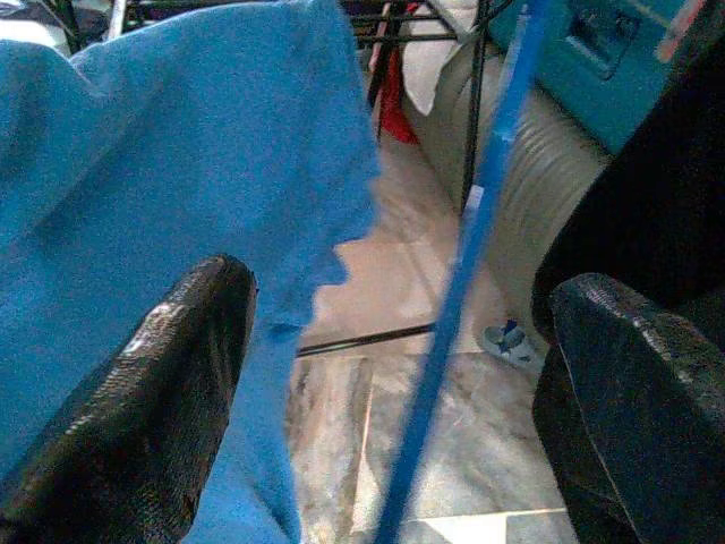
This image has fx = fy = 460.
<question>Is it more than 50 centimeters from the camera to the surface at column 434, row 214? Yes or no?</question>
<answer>Yes.</answer>
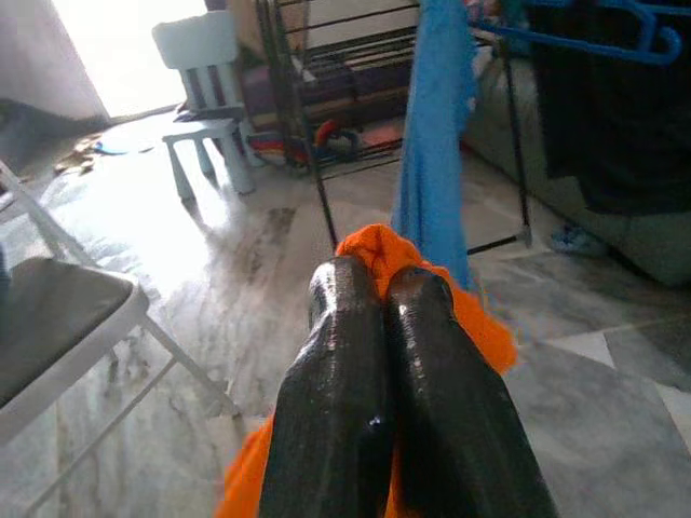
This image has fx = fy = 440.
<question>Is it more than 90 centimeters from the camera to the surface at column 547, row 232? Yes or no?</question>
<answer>Yes.</answer>
